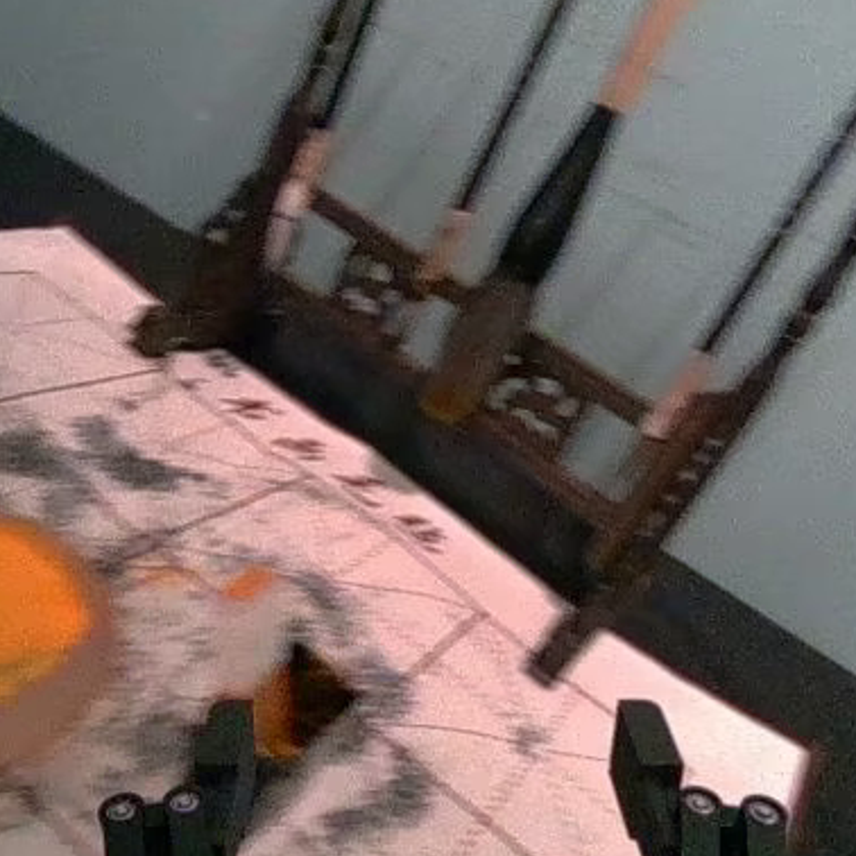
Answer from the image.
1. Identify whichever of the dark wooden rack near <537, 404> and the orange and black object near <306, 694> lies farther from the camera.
That would be the dark wooden rack.
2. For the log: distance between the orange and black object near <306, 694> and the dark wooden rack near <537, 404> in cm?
Roughly 19.5 centimetres in a straight line.
